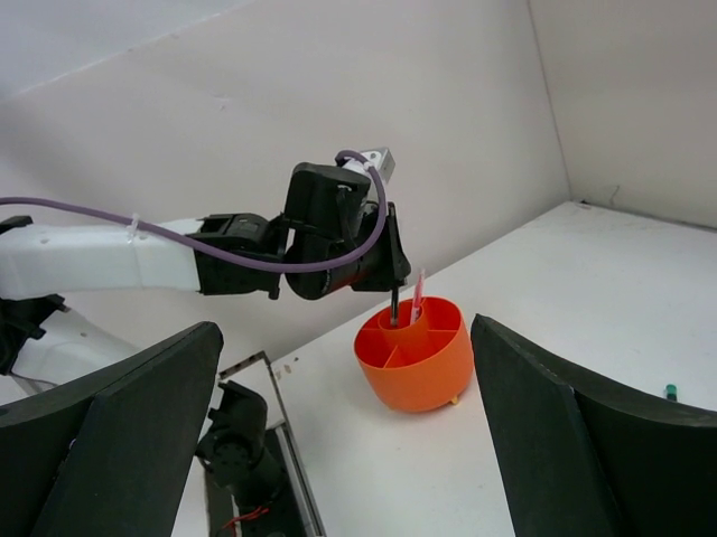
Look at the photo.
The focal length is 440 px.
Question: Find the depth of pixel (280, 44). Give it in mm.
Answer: 700 mm

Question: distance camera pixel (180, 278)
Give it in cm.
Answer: 39.4 cm

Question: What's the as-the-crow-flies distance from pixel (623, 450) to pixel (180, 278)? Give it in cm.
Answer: 38.6 cm

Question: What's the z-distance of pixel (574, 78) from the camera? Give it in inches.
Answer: 31.5 in

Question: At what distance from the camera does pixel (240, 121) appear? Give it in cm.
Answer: 71.6 cm

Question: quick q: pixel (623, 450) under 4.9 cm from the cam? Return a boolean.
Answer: False

